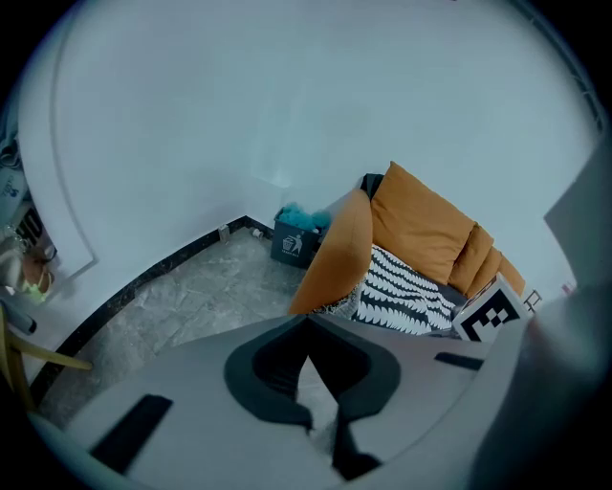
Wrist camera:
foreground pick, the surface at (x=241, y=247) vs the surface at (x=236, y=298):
the surface at (x=236, y=298)
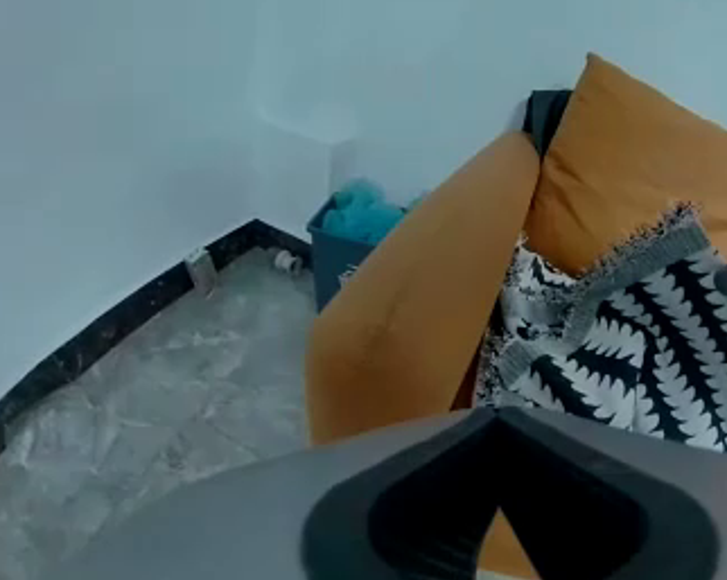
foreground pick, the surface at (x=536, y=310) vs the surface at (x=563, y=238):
the surface at (x=536, y=310)
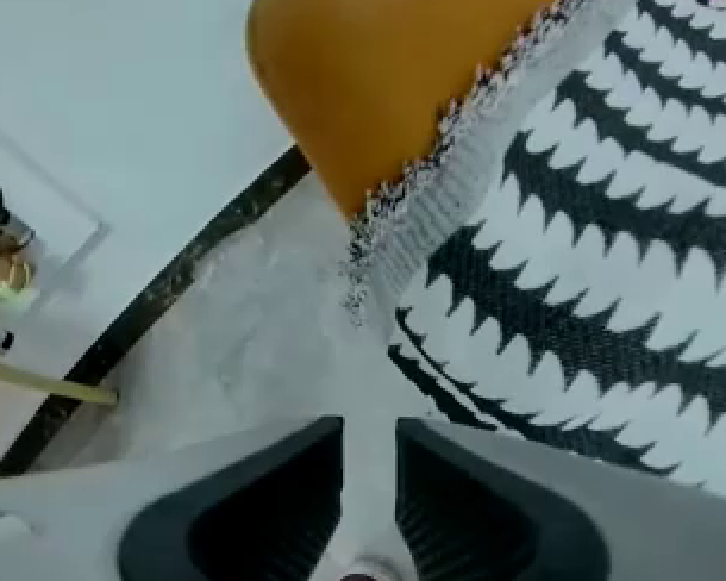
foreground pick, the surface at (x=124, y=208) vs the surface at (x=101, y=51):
the surface at (x=101, y=51)
